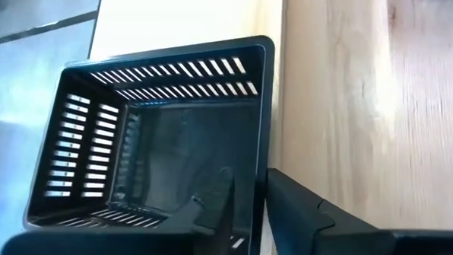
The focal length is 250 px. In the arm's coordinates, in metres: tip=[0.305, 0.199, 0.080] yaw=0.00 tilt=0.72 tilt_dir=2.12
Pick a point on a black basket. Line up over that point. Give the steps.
Black basket: pixel (154, 142)
Spot straight below the gripper: (295, 189)
Gap right in the picture: about -0.107 m
Gap up in the picture: about 0.040 m
Picture right, in the arm's axes = (cos(yaw), sin(yaw)) = (cos(0.00), sin(0.00)) = (1.000, 0.000)
Picture up, in the arm's axes = (-sin(yaw), cos(yaw)) = (0.000, 1.000)
Move = gap right * picture right + gap up * picture up = -0.107 * (1.000, 0.000) + 0.040 * (0.000, 1.000) = (-0.107, 0.040) m
Goal = tip + move = (0.305, 0.199) + (-0.107, 0.040) = (0.198, 0.239) m
Length of the move = sqrt((-0.107)^2 + 0.040^2) = 0.114 m
Already lined up (within 0.02 m)? 0.114 >= 0.02, so no
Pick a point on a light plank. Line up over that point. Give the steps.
Light plank: pixel (183, 25)
Spot straight below the gripper: (295, 189)
Gap right in the picture: about -0.090 m
Gap up in the picture: about 0.156 m
Picture right, in the arm's axes = (cos(yaw), sin(yaw)) = (cos(0.00), sin(0.00)) = (1.000, 0.000)
Picture up, in the arm's axes = (-sin(yaw), cos(yaw)) = (0.000, 1.000)
Move = gap right * picture right + gap up * picture up = -0.090 * (1.000, 0.000) + 0.156 * (0.000, 1.000) = (-0.090, 0.156) m
Goal = tip + move = (0.305, 0.199) + (-0.090, 0.156) = (0.215, 0.355) m
Length of the move = sqrt((-0.090)^2 + 0.156^2) = 0.180 m
Already lined up (within 0.02 m)? 0.180 >= 0.02, so no
